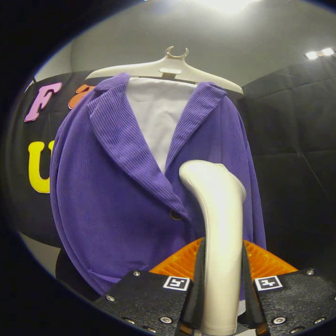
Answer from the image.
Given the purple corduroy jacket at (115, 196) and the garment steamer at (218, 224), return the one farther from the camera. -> purple corduroy jacket
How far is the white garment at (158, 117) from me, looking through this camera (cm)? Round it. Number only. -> 24
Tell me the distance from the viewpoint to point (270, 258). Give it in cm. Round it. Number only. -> 7
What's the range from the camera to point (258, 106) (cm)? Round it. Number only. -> 71
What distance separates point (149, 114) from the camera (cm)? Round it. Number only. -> 23
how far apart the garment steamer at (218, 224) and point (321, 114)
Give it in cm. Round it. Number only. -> 65
